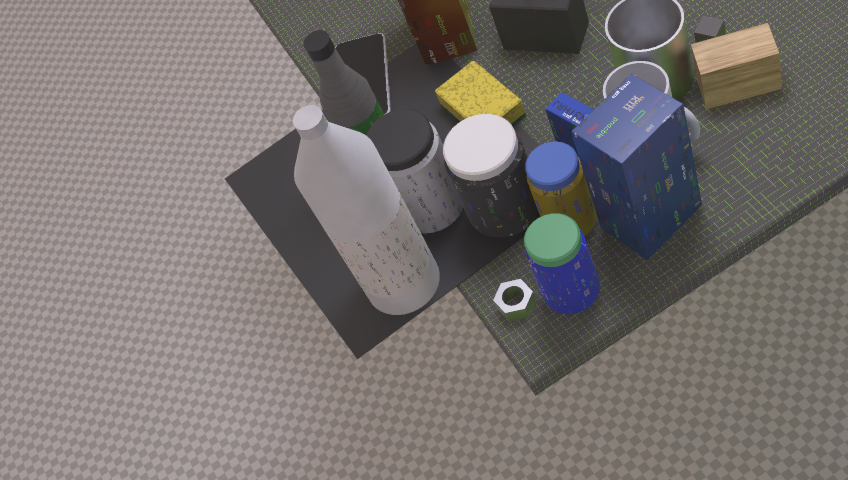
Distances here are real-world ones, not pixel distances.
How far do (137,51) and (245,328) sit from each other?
2.748 feet

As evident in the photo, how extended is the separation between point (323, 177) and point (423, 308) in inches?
10.13

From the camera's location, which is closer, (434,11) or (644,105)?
(644,105)

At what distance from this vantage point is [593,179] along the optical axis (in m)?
1.320

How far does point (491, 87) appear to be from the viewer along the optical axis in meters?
1.526

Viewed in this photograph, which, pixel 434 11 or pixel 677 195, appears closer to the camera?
pixel 677 195

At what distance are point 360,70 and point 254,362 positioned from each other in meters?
0.843

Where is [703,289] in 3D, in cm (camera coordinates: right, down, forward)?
(47.3, 8.4, 213.6)

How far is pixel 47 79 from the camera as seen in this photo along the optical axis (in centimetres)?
289.8

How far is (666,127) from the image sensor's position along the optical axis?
1.250 m

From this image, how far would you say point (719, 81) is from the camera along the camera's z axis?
56.07 inches

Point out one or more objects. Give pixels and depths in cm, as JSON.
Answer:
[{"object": "jar", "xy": [490, 175], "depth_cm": 134.5}, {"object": "bottle", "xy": [363, 213], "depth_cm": 126.6}]

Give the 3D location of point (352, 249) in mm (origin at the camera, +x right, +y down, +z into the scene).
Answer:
(-75, 10, 1316)

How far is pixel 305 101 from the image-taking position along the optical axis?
2.631m

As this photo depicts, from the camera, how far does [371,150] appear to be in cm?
125.3

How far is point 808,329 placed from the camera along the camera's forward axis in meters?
2.043

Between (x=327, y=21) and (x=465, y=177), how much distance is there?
465mm

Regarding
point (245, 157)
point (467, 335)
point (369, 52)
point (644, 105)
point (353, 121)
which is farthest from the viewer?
point (245, 157)
